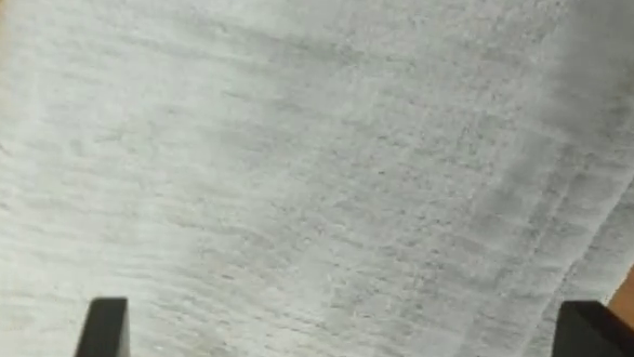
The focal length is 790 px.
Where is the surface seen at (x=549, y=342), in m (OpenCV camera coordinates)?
(0.079, 0.057, 0.288)

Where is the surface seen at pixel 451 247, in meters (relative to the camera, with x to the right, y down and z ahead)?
(0.044, 0.023, 0.275)

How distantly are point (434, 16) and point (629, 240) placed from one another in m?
0.098

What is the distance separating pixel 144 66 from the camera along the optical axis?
24.7 cm

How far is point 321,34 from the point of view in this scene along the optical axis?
9.67 inches

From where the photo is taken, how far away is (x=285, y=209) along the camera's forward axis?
0.268 metres

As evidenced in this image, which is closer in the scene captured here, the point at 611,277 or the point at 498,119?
the point at 498,119

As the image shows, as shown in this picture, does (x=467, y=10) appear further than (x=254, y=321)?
No

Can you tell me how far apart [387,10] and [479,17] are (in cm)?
2.7

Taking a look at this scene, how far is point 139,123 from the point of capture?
0.831ft

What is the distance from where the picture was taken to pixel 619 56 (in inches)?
9.70

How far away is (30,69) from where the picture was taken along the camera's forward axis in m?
0.246

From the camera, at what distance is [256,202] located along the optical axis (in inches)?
10.46

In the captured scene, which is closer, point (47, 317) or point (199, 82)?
point (199, 82)

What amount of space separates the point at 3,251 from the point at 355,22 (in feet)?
0.470

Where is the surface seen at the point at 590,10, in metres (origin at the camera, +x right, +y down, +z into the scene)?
(0.075, -0.047, 0.241)

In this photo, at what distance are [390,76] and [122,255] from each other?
0.108 metres

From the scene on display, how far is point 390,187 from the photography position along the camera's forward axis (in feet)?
0.874

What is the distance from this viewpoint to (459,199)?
0.268 m

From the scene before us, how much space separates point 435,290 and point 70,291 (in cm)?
12.8

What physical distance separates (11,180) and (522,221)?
0.558ft
